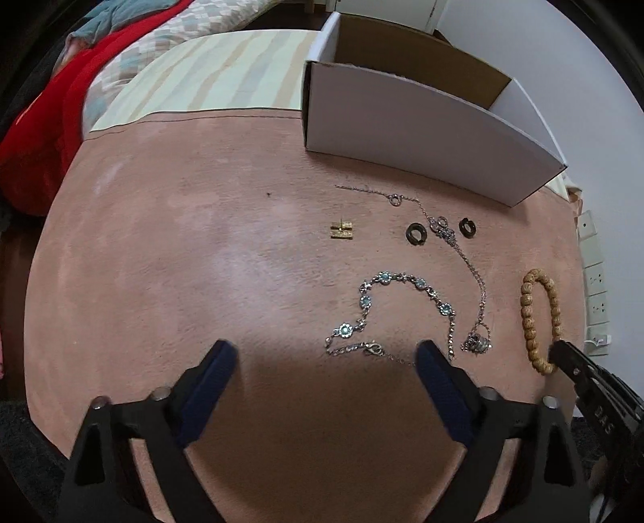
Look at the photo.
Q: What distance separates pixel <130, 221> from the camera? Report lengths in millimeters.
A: 130 mm.
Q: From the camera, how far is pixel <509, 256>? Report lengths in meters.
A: 0.152 m.
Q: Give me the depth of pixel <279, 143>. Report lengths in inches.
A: 6.1 in.
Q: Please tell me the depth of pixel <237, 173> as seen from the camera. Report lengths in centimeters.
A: 14.6 cm.
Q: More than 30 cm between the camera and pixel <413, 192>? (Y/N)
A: N.
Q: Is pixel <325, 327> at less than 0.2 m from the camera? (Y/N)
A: Y.
